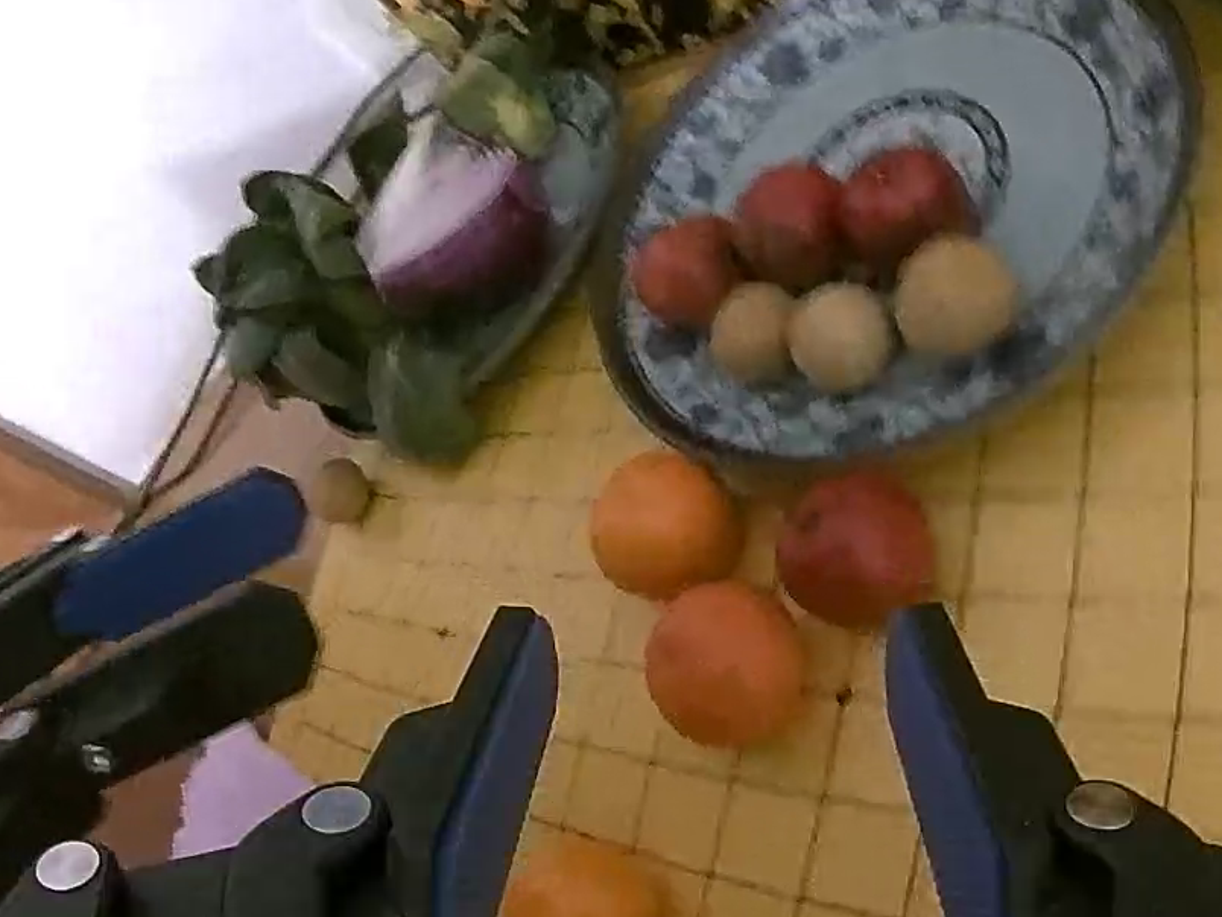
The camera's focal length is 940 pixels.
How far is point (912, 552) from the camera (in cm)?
17.1
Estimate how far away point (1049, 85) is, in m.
0.22
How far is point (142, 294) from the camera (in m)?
0.47
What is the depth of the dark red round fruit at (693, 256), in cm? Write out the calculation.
Real size ≈ 3.0 cm
Edge pixels: (653, 314), (721, 218)
Apparent size = √((721 − 653)² + (314 − 218)²) = 118 px
Depth = focal length × real size / apparent size = 940 × 3.0 / 118 = 23.9 cm
